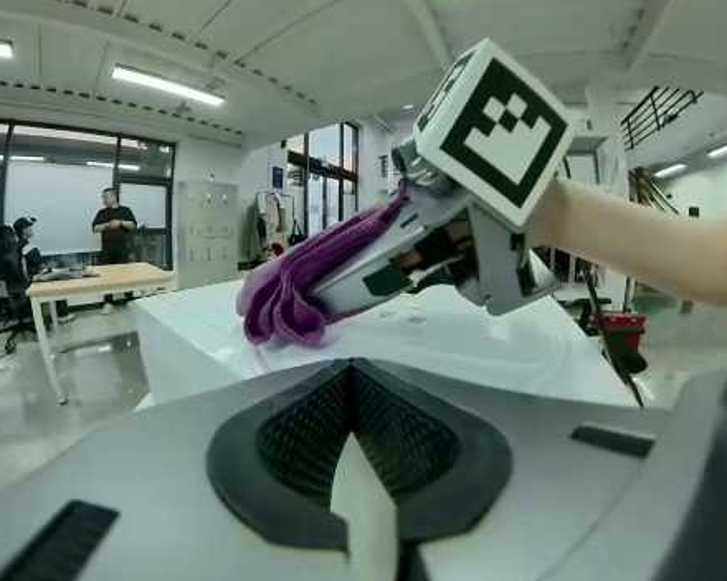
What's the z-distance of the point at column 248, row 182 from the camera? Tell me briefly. 4.28 meters from the camera.
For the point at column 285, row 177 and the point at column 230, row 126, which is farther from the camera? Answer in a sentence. The point at column 285, row 177 sits farther back.
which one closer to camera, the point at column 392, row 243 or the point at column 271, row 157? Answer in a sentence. I'd say the point at column 392, row 243.
